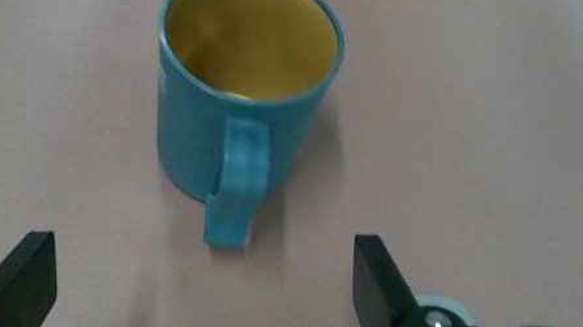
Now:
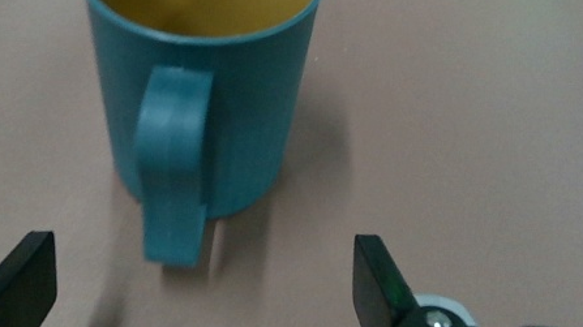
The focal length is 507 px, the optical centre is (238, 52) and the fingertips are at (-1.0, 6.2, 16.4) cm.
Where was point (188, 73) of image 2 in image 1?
[253, 123]
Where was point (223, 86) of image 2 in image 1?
[274, 128]
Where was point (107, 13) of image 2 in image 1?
[185, 73]
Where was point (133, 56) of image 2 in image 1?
[207, 108]
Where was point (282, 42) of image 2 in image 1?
[317, 97]
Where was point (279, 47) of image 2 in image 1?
[314, 100]
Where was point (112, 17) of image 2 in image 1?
[190, 78]
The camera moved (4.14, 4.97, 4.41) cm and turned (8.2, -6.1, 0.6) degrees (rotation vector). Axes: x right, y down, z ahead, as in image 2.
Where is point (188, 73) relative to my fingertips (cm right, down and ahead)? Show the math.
Same point in image 1: (253, 123)
Lens distortion: small
Without the rotation = (253, 123) rotated by (-8.2, 6.1, -0.6) degrees = (310, 200)
Shift in y = 200 - 73 = 127 px
Pixels from centre = 200 - 52 = 148 px
Depth = (focal length · move down - pixels from centre · move ahead) / shift = (507 · 4.97 - 148 · 4.41) / 127 = (2519.79 - 652.68) / 127 = 1867.11 / 127 = 14.7 cm
Right of the camera = (x - centre x) · depth / focal length = (188 - 238) · 14.7 / 507 = -1.4 cm
Down from the camera = (y - centre y) · depth / focal length = (73 - 52) · 14.7 / 507 = 0.6 cm
Offset = (right, down, depth) - fingertips = (-1.4, 0.6, 14.7) - (-1.0, 6.2, 16.4) = (-0.4, -5.6, -1.7) cm
Between the fingers? no
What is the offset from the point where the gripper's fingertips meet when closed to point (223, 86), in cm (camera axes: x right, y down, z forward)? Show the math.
Same point in image 1: (274, 128)
Lens distortion: small
Without the rotation = (274, 128) rotated by (-8.2, 6.1, -0.6) degrees = (332, 205)
Shift in y = 205 - 86 = 119 px
Pixels from centre = 205 - 52 = 153 px
Depth = (focal length · move down - pixels from centre · move ahead) / shift = (507 · 4.97 - 153 · 4.41) / 119 = (2519.79 - 674.73) / 119 = 1845.06 / 119 = 15.5 cm
Right of the camera = (x - centre x) · depth / focal length = (223 - 238) · 15.5 / 507 = -0.5 cm
Down from the camera = (y - centre y) · depth / focal length = (86 - 52) · 15.5 / 507 = 1.0 cm
Offset = (right, down, depth) - fingertips = (-0.5, 1.0, 15.5) - (-1.0, 6.2, 16.4) = (0.5, -5.2, -0.9) cm
Between the fingers? no
